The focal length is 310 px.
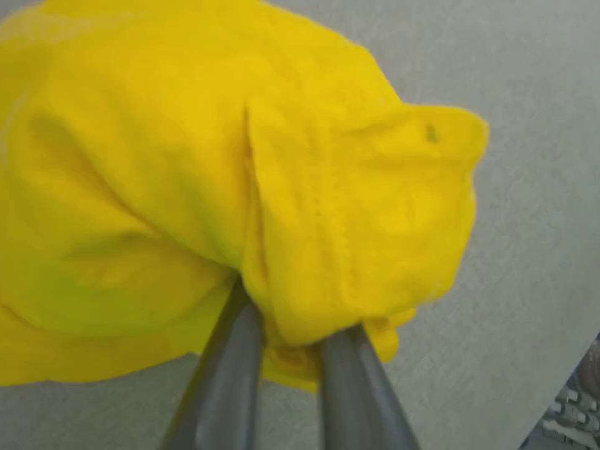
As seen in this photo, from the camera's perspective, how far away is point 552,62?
0.253m

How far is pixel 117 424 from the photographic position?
11.8 centimetres

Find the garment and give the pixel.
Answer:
(179,188)

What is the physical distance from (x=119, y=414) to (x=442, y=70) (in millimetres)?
266

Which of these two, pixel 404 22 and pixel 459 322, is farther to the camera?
pixel 404 22

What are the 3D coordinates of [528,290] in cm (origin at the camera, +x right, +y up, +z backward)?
(14.0, -4.0, -19.5)

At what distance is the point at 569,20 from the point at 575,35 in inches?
0.66

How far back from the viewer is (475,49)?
226mm

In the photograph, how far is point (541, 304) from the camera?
19.7 cm

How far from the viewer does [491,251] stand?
0.624 ft

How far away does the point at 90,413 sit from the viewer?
0.116 m

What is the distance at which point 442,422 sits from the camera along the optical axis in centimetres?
16.3

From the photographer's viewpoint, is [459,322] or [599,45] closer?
[459,322]

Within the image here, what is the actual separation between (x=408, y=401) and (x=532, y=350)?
90mm

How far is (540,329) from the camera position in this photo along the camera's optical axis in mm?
193

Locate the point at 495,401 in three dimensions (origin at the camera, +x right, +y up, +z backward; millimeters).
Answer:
(108, -98, -175)

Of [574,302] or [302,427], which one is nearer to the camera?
[302,427]

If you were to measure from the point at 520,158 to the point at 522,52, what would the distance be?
0.327ft
